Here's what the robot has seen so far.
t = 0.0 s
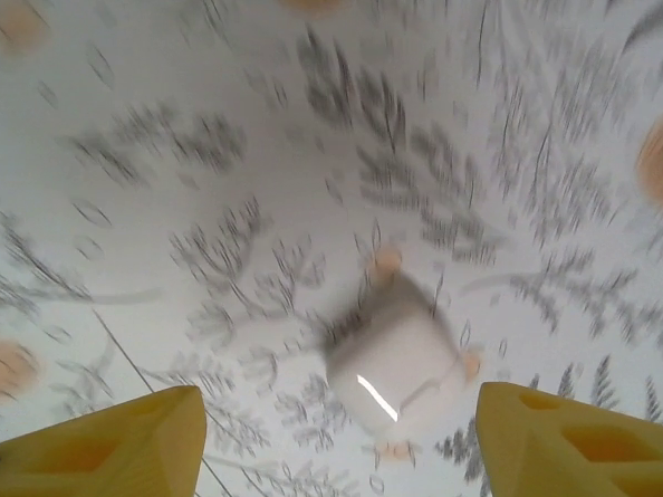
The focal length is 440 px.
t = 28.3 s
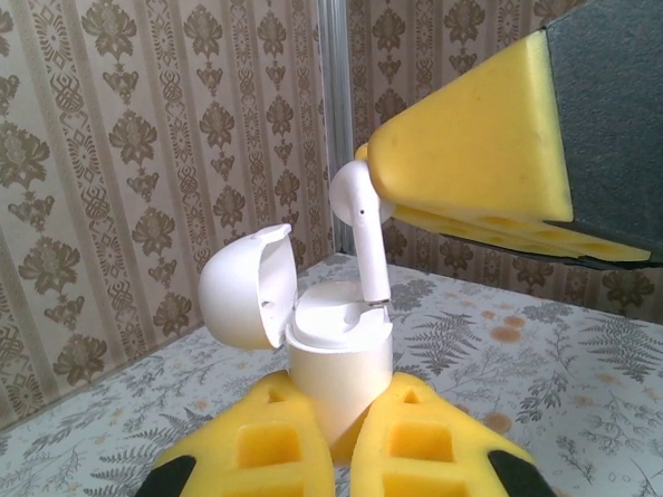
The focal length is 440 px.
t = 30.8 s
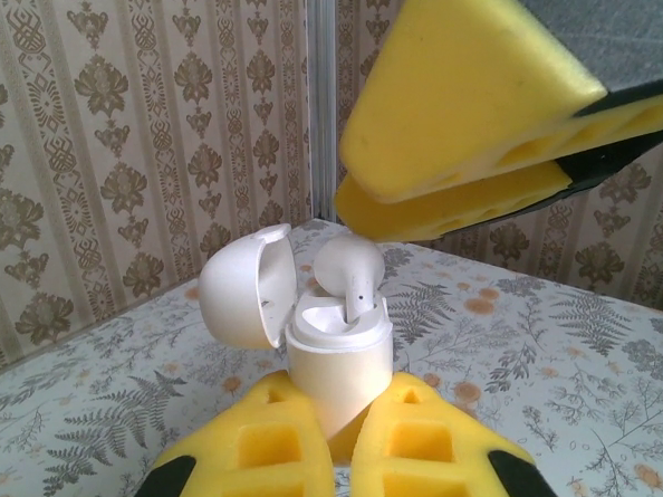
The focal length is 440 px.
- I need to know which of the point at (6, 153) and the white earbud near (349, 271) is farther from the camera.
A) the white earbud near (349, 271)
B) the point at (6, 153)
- B)
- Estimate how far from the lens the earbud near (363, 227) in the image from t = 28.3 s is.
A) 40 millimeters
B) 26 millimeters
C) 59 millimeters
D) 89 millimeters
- D)
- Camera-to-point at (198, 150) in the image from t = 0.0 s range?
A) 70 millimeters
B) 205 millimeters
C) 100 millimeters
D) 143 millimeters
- D)
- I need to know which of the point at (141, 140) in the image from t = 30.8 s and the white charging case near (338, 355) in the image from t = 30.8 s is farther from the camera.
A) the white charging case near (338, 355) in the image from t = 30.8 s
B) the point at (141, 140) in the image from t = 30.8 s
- B)
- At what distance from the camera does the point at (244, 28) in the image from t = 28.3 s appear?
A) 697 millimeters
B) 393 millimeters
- A)
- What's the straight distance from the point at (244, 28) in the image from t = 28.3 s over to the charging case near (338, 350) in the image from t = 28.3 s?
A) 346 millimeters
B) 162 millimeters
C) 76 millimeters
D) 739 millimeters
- D)
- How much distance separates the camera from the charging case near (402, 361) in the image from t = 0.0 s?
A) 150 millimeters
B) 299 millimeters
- A)
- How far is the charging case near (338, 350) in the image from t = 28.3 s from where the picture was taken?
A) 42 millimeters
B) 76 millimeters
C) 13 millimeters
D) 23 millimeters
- B)
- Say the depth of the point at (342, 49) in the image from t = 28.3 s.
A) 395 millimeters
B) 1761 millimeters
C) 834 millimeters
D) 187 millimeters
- C)
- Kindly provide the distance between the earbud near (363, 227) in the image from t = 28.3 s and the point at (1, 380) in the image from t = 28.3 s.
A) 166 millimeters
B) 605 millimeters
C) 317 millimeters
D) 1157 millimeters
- B)
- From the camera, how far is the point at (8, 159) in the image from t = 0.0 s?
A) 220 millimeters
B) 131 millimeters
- B)
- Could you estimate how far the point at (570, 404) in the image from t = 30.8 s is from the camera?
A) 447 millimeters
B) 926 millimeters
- A)
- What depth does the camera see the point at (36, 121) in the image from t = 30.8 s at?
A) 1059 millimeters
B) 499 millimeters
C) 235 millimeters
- B)
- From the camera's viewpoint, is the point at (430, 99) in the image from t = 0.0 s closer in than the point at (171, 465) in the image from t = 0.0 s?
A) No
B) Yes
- A)
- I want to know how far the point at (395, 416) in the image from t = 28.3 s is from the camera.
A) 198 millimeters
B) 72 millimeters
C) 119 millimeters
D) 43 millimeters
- B)
